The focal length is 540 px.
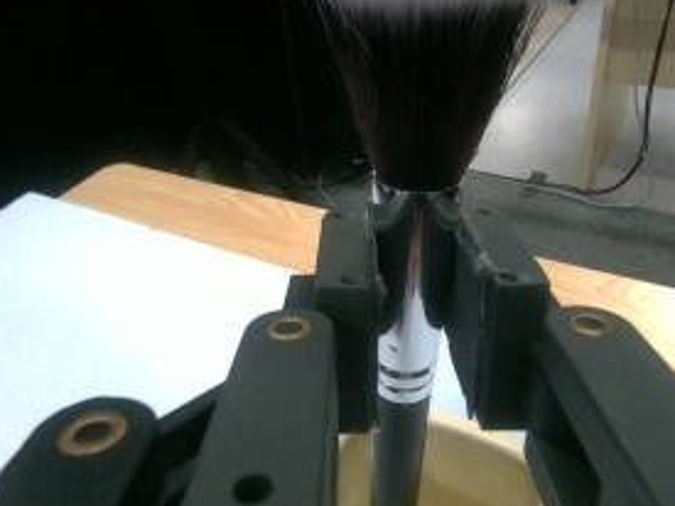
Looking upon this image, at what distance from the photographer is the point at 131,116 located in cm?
127.0

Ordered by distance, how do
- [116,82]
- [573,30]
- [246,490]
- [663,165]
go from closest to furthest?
[246,490] → [116,82] → [663,165] → [573,30]

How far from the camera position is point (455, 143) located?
0.08 m

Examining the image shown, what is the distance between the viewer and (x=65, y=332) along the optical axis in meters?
0.42

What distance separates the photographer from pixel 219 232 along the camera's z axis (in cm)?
52.0

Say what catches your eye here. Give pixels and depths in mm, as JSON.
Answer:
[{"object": "brush", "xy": [416, 214], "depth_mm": 88}]

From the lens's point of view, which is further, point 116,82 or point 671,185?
point 671,185

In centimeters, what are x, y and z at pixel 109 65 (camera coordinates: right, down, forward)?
(-48.9, -40.5, 118.4)

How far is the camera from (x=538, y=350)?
7.4cm

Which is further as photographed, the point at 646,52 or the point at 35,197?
the point at 646,52

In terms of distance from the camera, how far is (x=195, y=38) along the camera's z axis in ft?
4.43

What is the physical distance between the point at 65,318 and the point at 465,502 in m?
0.35

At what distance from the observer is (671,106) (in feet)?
5.95

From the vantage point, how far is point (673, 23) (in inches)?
47.19

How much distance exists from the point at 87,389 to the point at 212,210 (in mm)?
231

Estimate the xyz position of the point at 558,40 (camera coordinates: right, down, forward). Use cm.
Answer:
(103.1, -98.9, 243.2)

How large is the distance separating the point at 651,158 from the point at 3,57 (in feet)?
5.56

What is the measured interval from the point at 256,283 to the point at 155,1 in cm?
109.6
